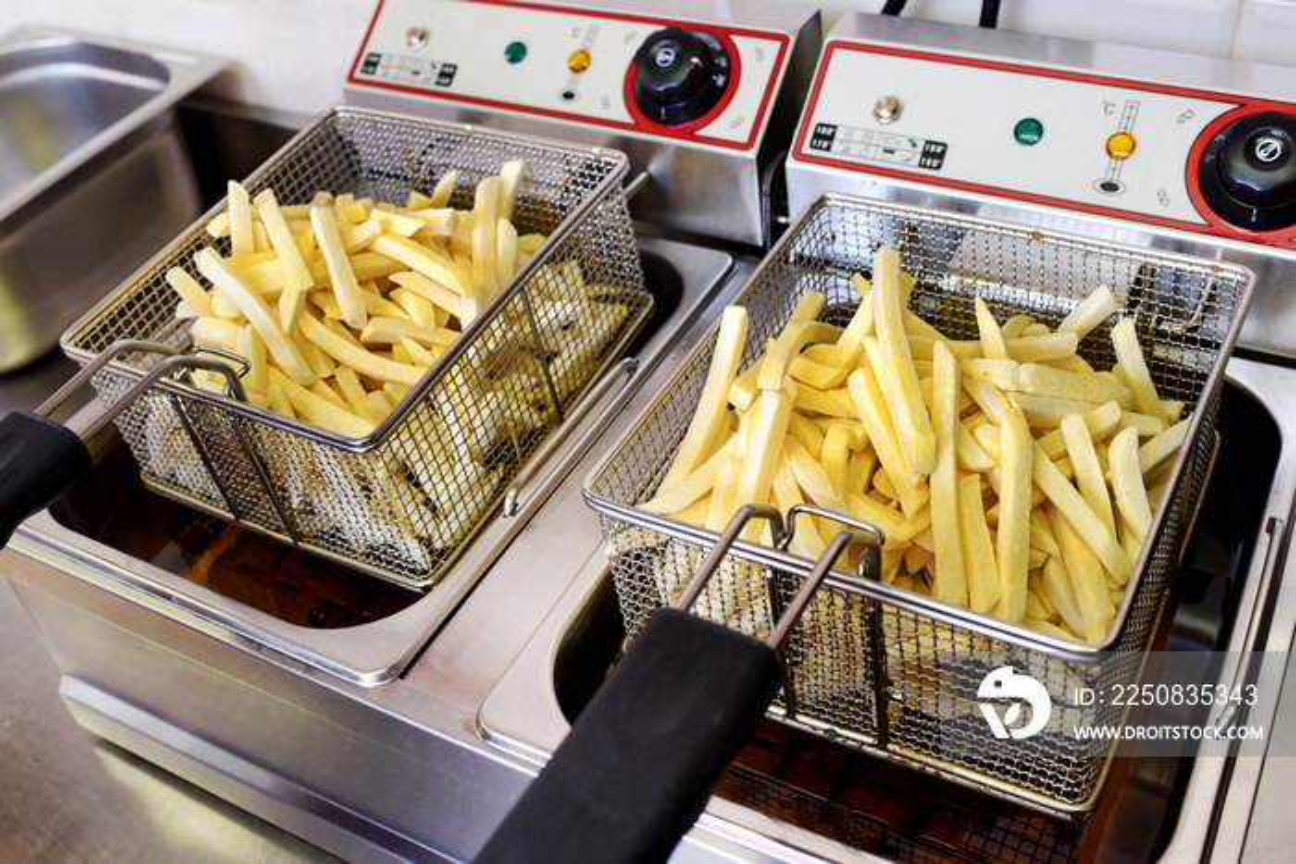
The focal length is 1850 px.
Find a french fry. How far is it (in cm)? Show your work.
Position in the image: (947, 481)
Endpoints: (943, 345), (950, 602)
Size in the image = sqrt((950 - 943)^2 + (602 - 345)^2) = 257 px
Physical size: about 9.0 cm
Depth = focal length * physical size / size in the image = 1850 * 9.0 / 257 = 64.8 cm
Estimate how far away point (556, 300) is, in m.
0.805
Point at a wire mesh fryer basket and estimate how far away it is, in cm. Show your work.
Position in the image: (885, 628)
Endpoints: (819, 728), (1063, 239)
Size in the image = sqrt((1063 - 819)^2 + (728 - 239)^2) = 546 px
Physical size: about 19.5 cm
Depth = focal length * physical size / size in the image = 1850 * 19.5 / 546 = 66.1 cm
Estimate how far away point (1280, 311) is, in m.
0.746
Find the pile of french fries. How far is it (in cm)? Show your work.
Position in the image: (941, 450)
Endpoints: (700, 402), (1163, 491)
Size in the image = sqrt((1163 - 700)^2 + (491 - 402)^2) = 471 px
Physical size: about 17.0 cm
Depth = focal length * physical size / size in the image = 1850 * 17.0 / 471 = 66.8 cm
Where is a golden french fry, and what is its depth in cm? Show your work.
Position in the image: (898, 365)
Endpoints: (878, 248), (919, 472)
Size in the image = sqrt((919 - 878)^2 + (472 - 248)^2) = 228 px
Physical size: about 8.3 cm
Depth = focal length * physical size / size in the image = 1850 * 8.3 / 228 = 67.3 cm
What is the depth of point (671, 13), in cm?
85.8
